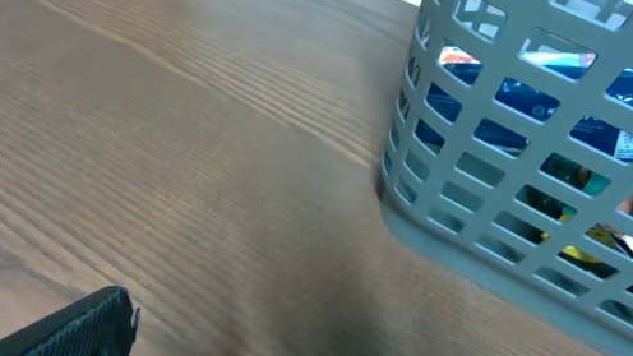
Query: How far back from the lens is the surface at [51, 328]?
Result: about 74mm
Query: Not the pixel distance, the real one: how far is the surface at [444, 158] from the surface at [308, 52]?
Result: about 257mm
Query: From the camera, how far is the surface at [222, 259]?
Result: about 253mm
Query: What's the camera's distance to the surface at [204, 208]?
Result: about 275mm
